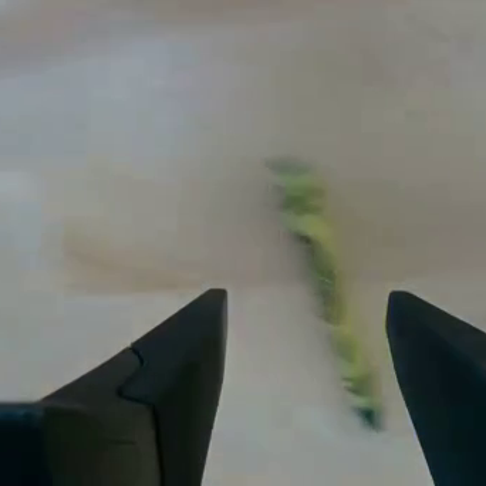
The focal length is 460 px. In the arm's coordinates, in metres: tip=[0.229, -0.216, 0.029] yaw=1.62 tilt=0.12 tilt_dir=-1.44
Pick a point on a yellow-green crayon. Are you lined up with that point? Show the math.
Yellow-green crayon: at (321, 282)
Spot straight below the gripper: (318, 258)
Error right in the image ~ 0.002 m
Error up in the image ~ -0.008 m
Image right, in the arm's axes = (cos(yaw), sin(yaw)) = (cos(1.62), sin(1.62)) = (-0.049, 0.999)
Image up, in the arm's axes = (-sin(yaw), cos(yaw)) = (-0.999, -0.049)
Move = error right * image right + error up * image up = 0.002 * (-0.049, 0.999) + (-0.008) * (-0.999, -0.049) = (0.008, 0.002) m
Target = tip + move = (0.229, -0.216) + (0.008, 0.002) = (0.237, -0.214) m
Distance to move = sqrt(0.008**2 + 0.002**2) = 0.008 m
Lined up (within 0.02 m)? 0.008 < 0.02, so yes
